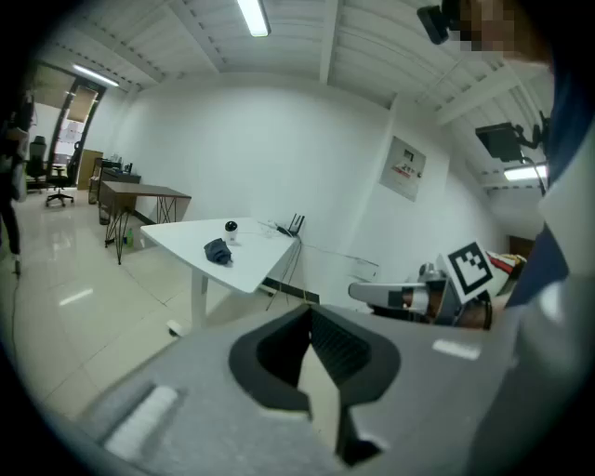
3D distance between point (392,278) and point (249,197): 1.80m
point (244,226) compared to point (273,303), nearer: point (244,226)
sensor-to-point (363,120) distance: 1.20m
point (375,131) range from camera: 1.20m
